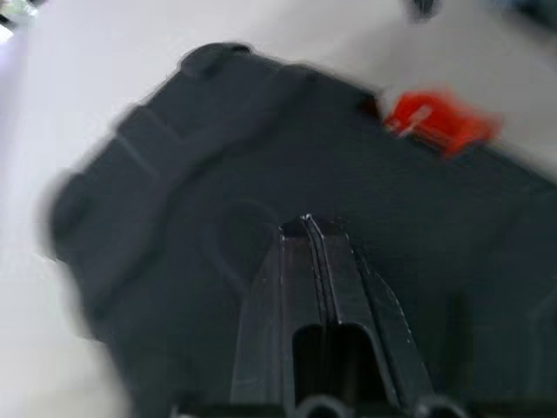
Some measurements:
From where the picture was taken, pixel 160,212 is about 12.9 cm away.
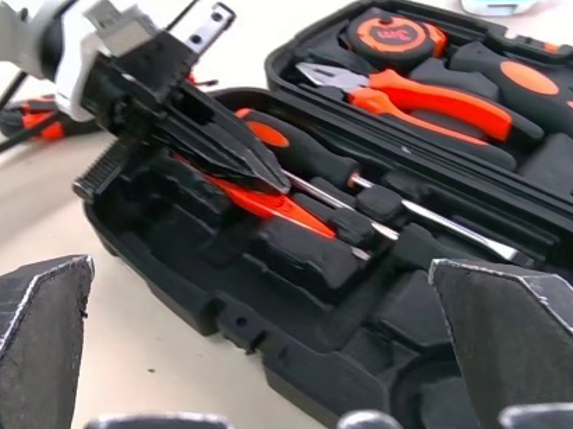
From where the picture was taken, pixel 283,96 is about 33.6 cm away.
